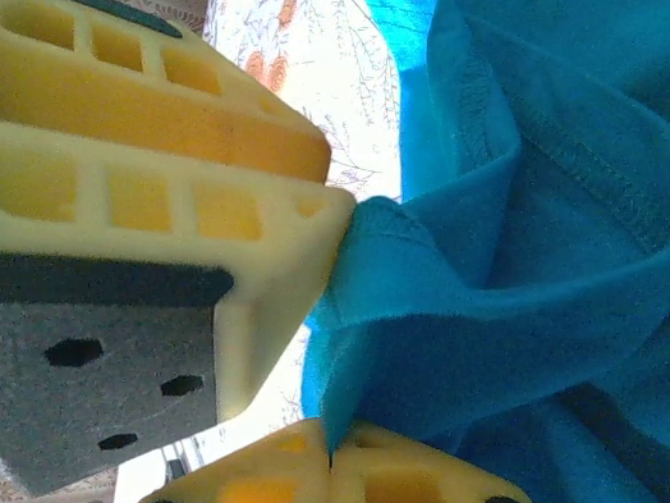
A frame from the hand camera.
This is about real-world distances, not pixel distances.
Prompt: So how far is the spot at (x=564, y=412) from the spot at (x=623, y=95)?
Response: 7.2 centimetres

Prompt: How much is the distance from the spot at (x=275, y=31) to the spot at (x=639, y=251)?
Response: 25.9 centimetres

Prompt: how much behind the spot at (x=31, y=472) is the spot at (x=639, y=251)
Response: 3.8 centimetres

Prompt: how far the spot at (x=31, y=472) from the spot at (x=134, y=41)
Response: 6.9 centimetres

Prompt: please estimate depth for the spot at (x=564, y=412)
Response: 11.3 centimetres

